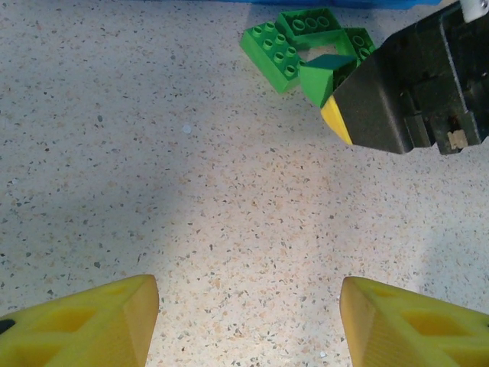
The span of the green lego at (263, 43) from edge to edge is 0.04m.
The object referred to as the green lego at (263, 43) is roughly 0.06m long.
